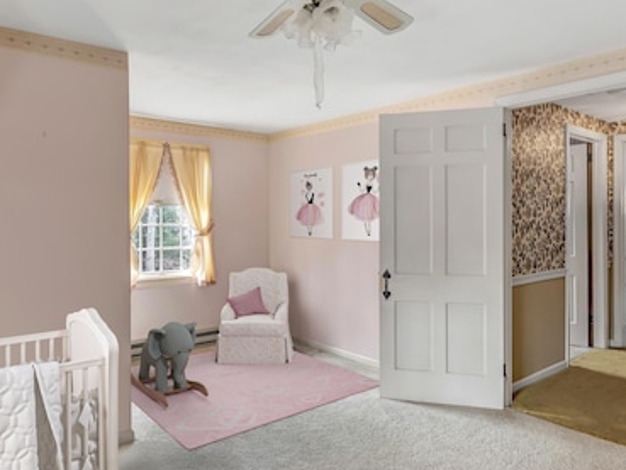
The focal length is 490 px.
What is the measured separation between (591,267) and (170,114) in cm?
431

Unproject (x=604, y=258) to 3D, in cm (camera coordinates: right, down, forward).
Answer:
(282, 23, 487)

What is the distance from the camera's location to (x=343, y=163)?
4704mm

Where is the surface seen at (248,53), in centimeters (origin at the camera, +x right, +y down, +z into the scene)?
(-38, -106, 287)

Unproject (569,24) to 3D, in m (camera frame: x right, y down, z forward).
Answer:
(1.29, -1.06, 2.55)

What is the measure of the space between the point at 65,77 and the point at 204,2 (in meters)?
1.02

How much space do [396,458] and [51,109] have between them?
2695mm

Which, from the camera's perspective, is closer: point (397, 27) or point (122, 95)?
point (397, 27)

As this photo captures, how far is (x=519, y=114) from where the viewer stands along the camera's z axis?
3768 mm

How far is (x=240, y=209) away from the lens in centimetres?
533

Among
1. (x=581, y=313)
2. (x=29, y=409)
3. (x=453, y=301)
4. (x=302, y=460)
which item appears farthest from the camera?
(x=581, y=313)

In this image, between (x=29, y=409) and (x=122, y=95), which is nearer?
(x=29, y=409)

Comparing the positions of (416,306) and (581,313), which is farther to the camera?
(581,313)

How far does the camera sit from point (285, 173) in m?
5.35

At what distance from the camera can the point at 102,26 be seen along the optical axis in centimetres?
248

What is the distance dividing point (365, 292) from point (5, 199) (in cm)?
300

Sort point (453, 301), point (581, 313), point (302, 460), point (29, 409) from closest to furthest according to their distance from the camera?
point (29, 409) < point (302, 460) < point (453, 301) < point (581, 313)

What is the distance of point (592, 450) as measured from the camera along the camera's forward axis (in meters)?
2.77

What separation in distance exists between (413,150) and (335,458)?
212cm

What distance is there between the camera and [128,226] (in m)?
2.92

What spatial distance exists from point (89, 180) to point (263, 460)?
6.11ft

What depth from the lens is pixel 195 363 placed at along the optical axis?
443cm

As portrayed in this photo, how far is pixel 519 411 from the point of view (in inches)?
131
